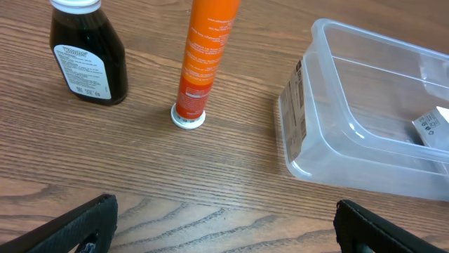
In this picture, the white carton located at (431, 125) is left of the gripper or right? Answer in a sentence. To reach the white carton, the hand has to go right.
So if I just push forward from here, do I pass within 3 cm of the printed label? No
From this vantage point, how far off is the printed label? Answer in a sentence. The range from the camera to the printed label is 21.4 cm.
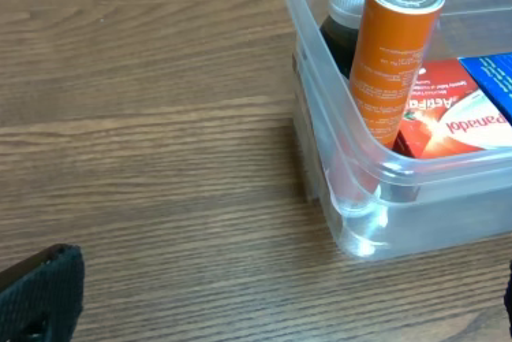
In this picture, the orange tube located at (387, 51) is left of the gripper or right? Answer in a sentence. To reach the orange tube located at (387, 51), the hand has to go right.
From this vantage point, how far off is the orange tube located at (387, 51)? Answer in a sentence. The range from the camera to the orange tube located at (387, 51) is 16.6 cm.
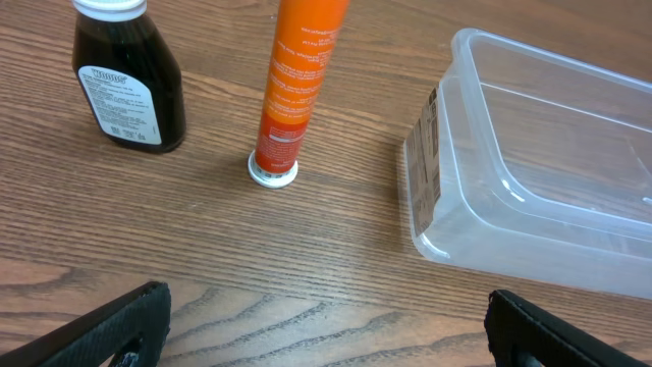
In this picture, the dark bottle located at (128, 87) is left of the gripper or right? Answer in a sentence. To reach the dark bottle located at (128, 87), the hand has to go left.
From this vantage point, how far off is the dark bottle located at (128, 87)? Answer in a sentence. The range from the camera to the dark bottle located at (128, 87) is 16.6 cm.
